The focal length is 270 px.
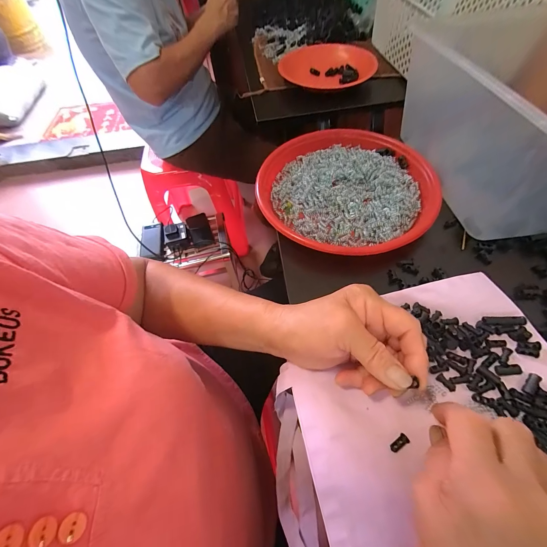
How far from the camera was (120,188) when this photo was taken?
1620 millimetres

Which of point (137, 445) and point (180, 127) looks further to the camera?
point (180, 127)

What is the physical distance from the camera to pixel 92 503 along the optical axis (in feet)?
0.49

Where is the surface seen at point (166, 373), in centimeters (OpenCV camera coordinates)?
(-8.3, 7.8, 21.1)

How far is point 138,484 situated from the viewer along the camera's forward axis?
0.17 m

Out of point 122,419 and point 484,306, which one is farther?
point 484,306

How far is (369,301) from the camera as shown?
0.22m

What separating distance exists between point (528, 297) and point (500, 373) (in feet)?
0.33

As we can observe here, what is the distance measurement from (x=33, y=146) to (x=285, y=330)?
2338mm

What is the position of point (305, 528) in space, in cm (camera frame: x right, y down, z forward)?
(3.1, 24.9, 26.4)

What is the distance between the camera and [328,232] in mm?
347

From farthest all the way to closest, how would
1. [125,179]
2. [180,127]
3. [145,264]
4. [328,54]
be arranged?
1. [125,179]
2. [180,127]
3. [328,54]
4. [145,264]

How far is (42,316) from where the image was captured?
17.3 centimetres

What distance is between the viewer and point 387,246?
1.017 ft

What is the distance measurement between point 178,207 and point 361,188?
4.171ft

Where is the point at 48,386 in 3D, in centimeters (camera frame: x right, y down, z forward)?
(-13.0, 6.6, 15.7)

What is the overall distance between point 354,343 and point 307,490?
0.634 ft

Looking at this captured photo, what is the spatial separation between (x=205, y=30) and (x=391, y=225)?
65.8cm

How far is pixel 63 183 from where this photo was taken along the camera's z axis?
1651 millimetres

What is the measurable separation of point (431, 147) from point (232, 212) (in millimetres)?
855

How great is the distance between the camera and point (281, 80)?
55.2 cm

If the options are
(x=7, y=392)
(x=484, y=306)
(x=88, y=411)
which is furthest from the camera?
(x=484, y=306)

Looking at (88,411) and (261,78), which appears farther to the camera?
(261,78)
